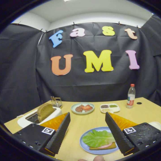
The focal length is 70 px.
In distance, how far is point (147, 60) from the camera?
2.064 feet

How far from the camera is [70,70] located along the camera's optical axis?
91.6 cm

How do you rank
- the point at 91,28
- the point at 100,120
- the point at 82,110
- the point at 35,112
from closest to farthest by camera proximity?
the point at 35,112 < the point at 100,120 < the point at 82,110 < the point at 91,28

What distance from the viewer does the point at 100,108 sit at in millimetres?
557

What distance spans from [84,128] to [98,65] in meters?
0.768

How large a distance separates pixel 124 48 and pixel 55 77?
1.047 meters

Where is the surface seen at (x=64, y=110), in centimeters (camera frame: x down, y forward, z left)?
(30.9, 59.0, 15.7)

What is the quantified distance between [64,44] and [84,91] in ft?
2.663

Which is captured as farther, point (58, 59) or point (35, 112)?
point (58, 59)

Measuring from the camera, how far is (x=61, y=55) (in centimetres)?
92.7

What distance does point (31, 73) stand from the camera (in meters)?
0.852

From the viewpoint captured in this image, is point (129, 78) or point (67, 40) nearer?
point (129, 78)

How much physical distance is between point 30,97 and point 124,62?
1.375 metres

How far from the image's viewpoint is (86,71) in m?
0.882

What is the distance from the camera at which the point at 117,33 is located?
2.413 feet

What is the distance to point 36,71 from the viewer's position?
0.933 metres

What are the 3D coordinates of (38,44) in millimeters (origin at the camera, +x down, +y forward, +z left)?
(-679, 892, 718)
